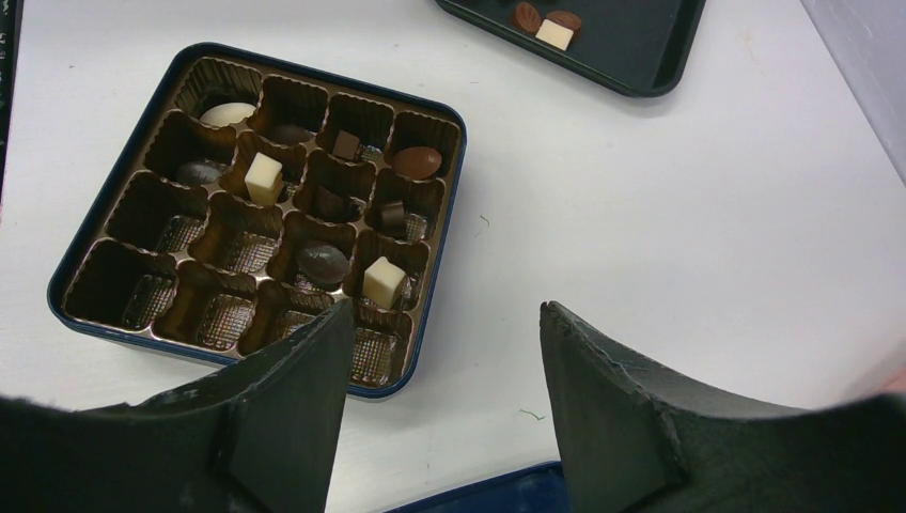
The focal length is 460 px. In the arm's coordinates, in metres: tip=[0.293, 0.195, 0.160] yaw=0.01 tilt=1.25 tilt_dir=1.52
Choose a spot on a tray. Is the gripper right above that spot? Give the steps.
Tray: pixel (177, 280)
Spot straight below the gripper: (415, 355)
Error right in the picture ~ -0.127 m
Error up in the picture ~ 0.038 m
Picture right, in the arm's axes = (cos(yaw), sin(yaw)) = (cos(0.01), sin(0.01)) = (1.000, 0.010)
Picture up, in the arm's axes = (-sin(yaw), cos(yaw)) = (-0.010, 1.000)
Move = error right * picture right + error up * picture up = -0.127 * (1.000, 0.010) + 0.038 * (-0.010, 1.000) = (-0.127, 0.037) m
Target = tip + move = (0.293, 0.195) + (-0.127, 0.037) = (0.166, 0.232) m
Distance to move = sqrt((-0.127)**2 + 0.037**2) = 0.132 m
Lined up (within 0.02 m)? 0.132 >= 0.02, so no
